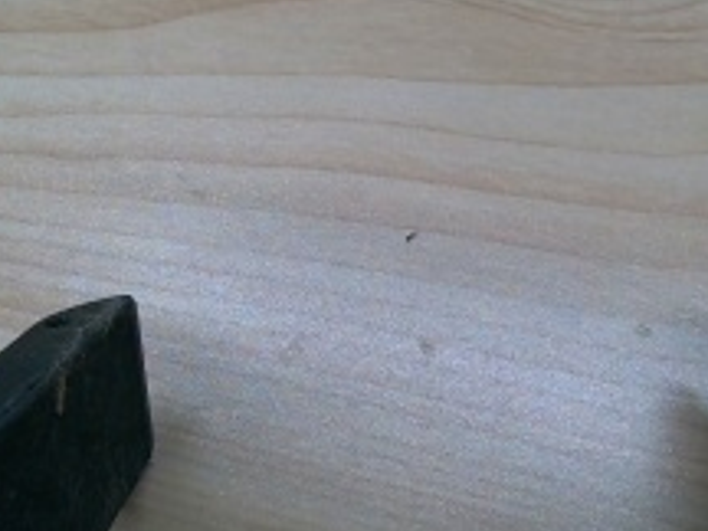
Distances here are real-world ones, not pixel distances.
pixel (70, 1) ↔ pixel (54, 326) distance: 9cm
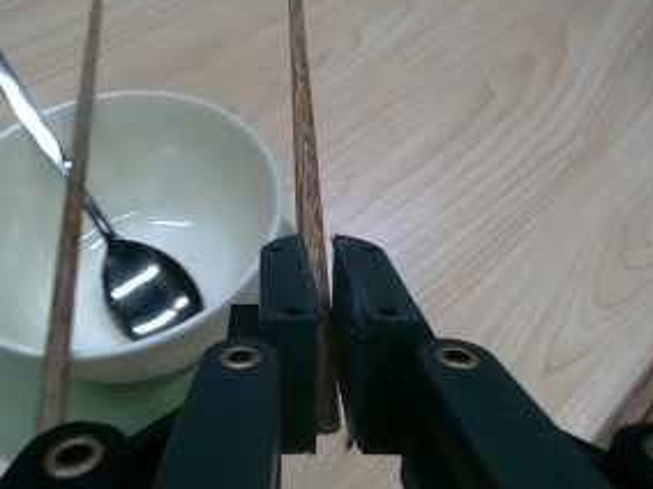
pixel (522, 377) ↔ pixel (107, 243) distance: 18cm
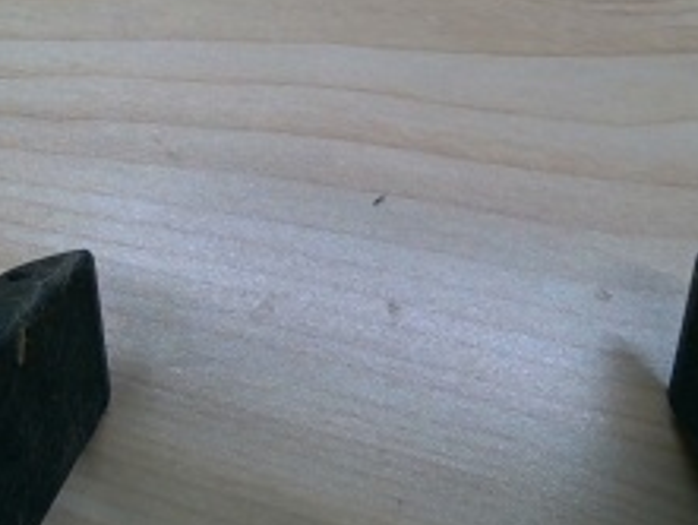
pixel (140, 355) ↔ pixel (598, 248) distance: 7cm
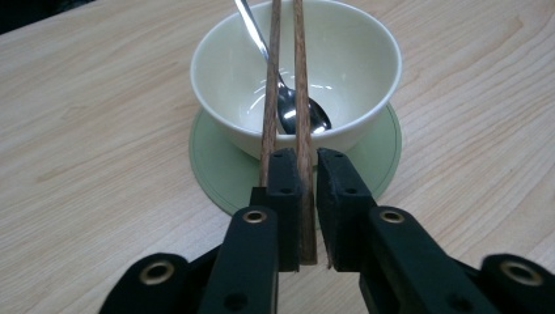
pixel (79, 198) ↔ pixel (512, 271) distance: 24cm
